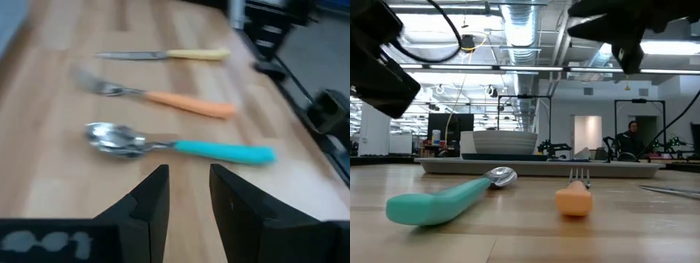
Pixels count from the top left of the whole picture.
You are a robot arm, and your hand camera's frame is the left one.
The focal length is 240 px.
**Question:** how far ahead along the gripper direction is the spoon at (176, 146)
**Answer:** 4.8 inches.

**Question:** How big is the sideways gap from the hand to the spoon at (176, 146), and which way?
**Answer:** Left: 0.2 inches.

